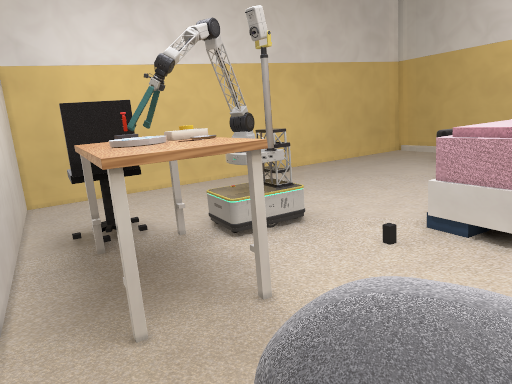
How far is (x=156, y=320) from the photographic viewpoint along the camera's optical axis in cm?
169.9

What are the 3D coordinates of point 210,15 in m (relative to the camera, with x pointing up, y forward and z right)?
(2.297, 4.984, -0.592)

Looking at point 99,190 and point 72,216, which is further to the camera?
point 99,190

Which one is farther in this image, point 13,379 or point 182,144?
point 182,144

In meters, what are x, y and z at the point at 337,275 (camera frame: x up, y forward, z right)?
(-0.437, 2.006, 0.427)

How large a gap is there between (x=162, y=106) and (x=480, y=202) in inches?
149.12

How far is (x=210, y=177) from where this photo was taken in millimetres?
5302

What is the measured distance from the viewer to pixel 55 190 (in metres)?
4.40

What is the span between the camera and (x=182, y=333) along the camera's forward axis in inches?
62.20

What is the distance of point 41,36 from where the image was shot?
13.555ft

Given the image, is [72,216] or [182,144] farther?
[72,216]

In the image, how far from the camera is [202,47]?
4993mm

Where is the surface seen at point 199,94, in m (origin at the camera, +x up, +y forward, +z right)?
(1.288, 5.062, -0.747)

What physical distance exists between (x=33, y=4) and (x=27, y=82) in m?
0.82

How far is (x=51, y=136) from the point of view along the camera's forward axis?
14.136 ft

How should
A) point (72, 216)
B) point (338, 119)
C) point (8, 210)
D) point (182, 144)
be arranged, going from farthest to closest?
point (338, 119), point (72, 216), point (8, 210), point (182, 144)

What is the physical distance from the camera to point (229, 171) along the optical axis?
213.70 inches

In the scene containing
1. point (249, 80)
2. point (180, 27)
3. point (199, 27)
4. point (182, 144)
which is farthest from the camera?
point (249, 80)

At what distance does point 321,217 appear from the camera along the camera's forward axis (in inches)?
121.73

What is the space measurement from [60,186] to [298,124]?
3394 millimetres

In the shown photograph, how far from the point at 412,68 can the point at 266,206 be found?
4.95 meters

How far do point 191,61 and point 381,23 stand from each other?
344.9 cm

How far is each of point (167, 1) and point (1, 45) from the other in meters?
1.90
